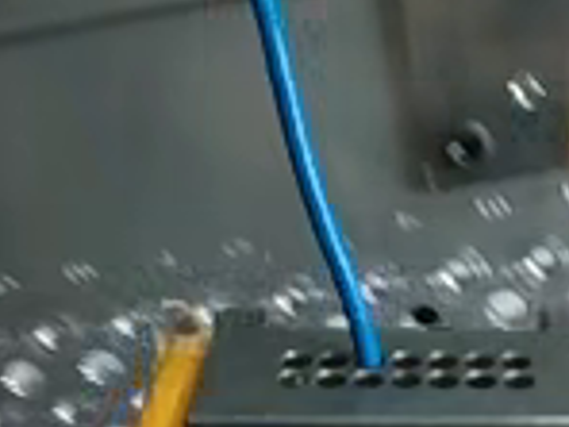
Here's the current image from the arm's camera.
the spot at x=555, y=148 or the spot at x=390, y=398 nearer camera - the spot at x=390, y=398
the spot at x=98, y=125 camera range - 10.9 inches
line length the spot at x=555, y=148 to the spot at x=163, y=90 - 3.6 inches
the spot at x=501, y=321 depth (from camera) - 10.5 inches
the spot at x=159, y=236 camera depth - 11.0 inches
